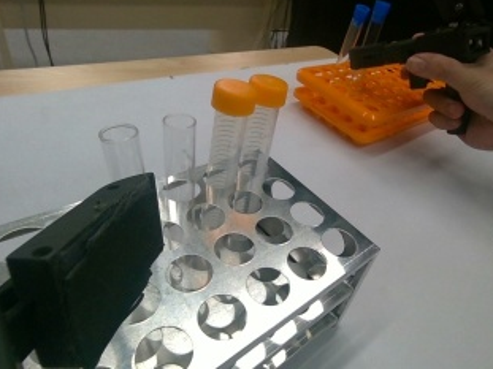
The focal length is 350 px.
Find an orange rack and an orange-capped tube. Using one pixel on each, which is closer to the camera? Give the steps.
Orange rack: at (363, 102), depth: about 38.8 cm
Orange-capped tube: at (271, 87), depth: about 17.5 cm
Depths: 17.5 < 38.8
Closer to the camera: orange-capped tube
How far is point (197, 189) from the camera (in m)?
0.181
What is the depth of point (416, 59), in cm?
34.2
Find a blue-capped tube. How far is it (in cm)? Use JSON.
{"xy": [362, 10], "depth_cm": 38.8}
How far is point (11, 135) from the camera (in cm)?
28.9
